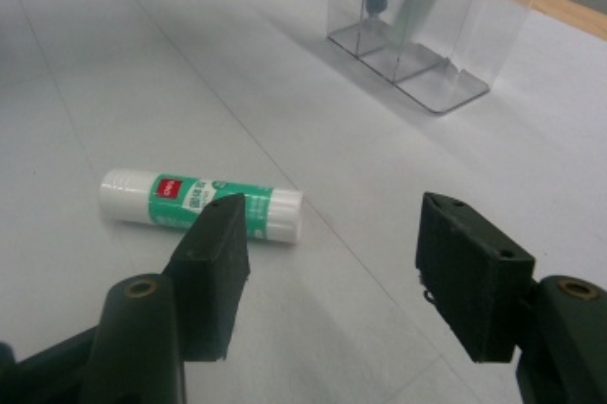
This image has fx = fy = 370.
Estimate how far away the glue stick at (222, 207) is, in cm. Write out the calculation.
Physical span ≈ 9.5 cm
Edge pixels: (99, 191), (299, 217)
Apparent span = √((299 - 99)² + (217 - 191)²) = 202 px
Distance from the camera = focal length × physical span / apparent span = 370 × 9.5 / 202 = 17.4 cm
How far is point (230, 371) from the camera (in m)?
0.145
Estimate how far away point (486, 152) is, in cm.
22.1
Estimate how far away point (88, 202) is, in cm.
19.6
